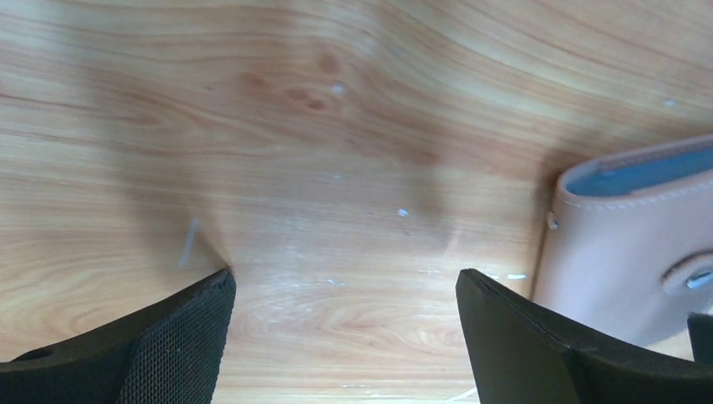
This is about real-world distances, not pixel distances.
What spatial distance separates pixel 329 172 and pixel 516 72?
0.059 m

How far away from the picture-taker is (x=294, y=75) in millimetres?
107

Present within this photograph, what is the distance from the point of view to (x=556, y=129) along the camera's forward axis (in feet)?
0.440

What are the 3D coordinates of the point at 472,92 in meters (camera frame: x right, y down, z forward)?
(0.032, -0.030, 0.120)

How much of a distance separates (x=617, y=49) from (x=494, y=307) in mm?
79

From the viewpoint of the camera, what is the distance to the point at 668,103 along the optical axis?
13.6 cm

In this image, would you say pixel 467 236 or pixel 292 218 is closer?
pixel 292 218

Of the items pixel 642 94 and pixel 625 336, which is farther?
pixel 625 336

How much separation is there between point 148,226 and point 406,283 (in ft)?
0.318

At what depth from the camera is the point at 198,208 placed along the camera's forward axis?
128 millimetres

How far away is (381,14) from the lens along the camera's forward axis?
0.334 ft

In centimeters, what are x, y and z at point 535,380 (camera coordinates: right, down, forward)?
(3.6, 3.6, 8.5)

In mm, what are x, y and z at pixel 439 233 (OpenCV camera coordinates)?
(30, 12, 155)

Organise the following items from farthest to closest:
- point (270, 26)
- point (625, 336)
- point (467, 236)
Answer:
1. point (625, 336)
2. point (467, 236)
3. point (270, 26)

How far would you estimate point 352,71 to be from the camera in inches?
4.31

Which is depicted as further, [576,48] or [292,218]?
[292,218]

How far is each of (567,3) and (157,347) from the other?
12.6cm

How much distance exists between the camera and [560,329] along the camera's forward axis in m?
0.090

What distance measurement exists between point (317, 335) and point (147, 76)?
12.5cm

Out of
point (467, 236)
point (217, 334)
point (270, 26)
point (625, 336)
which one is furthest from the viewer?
point (625, 336)

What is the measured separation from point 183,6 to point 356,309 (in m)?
0.126

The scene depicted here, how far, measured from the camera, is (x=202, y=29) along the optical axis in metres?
0.096

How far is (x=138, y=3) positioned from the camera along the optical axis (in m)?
0.090
